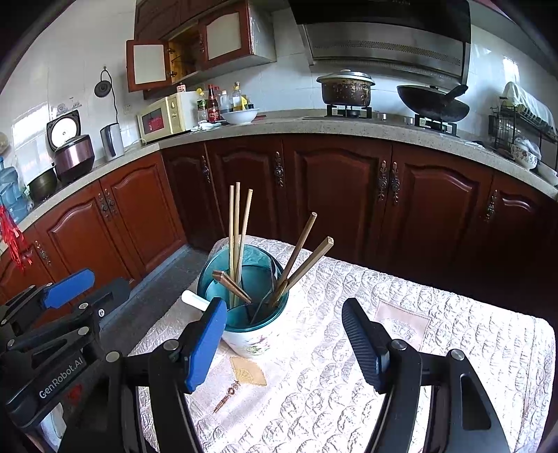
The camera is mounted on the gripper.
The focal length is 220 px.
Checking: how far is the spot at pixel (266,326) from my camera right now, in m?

0.241 m

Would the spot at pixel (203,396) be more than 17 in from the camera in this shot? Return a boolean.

false

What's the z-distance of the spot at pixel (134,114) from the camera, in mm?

1164 mm

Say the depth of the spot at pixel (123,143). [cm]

118.6 cm

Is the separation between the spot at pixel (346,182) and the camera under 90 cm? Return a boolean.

true

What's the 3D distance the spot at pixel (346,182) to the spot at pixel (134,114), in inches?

66.5 in

